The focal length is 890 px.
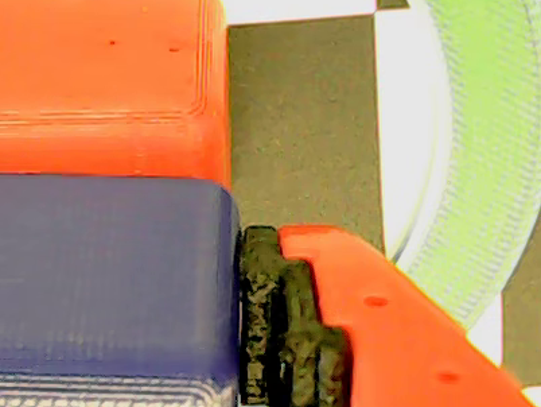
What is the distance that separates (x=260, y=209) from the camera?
79mm

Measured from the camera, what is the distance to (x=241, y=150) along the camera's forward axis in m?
0.08

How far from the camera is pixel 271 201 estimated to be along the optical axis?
7.9 cm

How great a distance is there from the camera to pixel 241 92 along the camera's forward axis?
7.5 centimetres

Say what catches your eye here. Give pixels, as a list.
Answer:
- blue cube (59,367)
- red cube (65,76)

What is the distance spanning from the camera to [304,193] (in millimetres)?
78

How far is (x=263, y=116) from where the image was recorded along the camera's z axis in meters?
0.08

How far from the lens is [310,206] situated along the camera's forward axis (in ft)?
0.26
